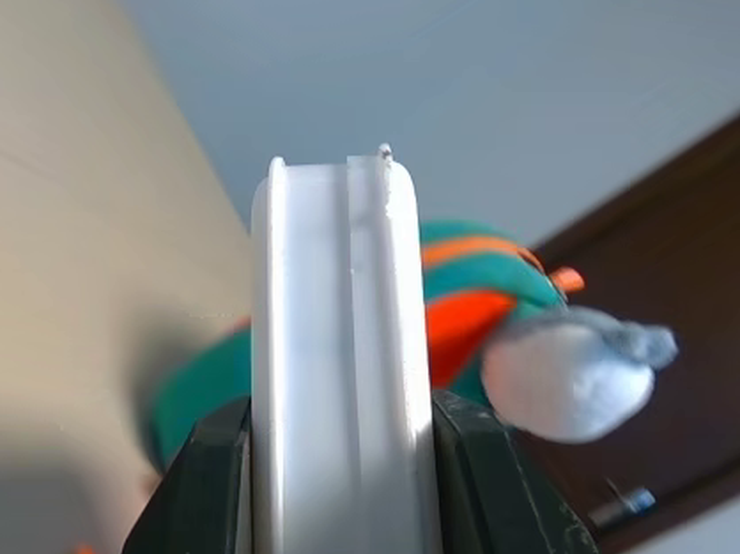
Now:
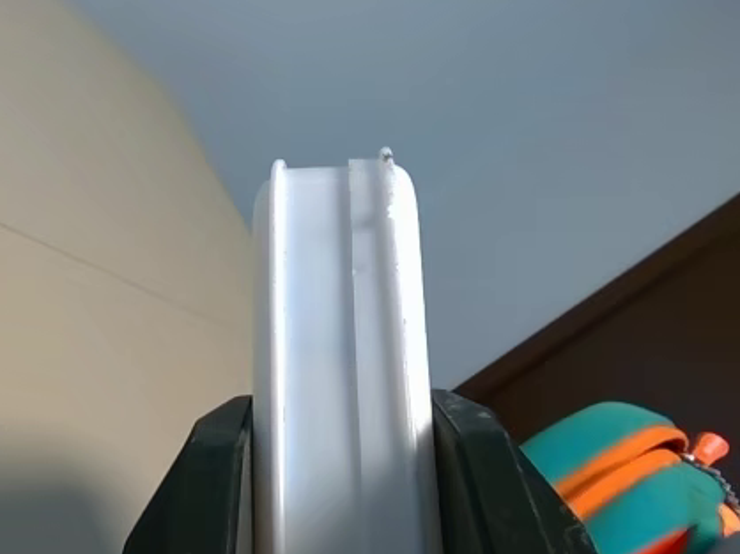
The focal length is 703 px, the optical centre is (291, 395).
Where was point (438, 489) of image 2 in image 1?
on the gripper
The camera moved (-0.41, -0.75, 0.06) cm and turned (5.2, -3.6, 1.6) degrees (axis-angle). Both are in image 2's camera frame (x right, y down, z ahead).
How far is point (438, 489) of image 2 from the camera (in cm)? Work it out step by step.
In image 1: it moves with the camera, so can't triangulate
Estimated depth ≈ 10.9 cm
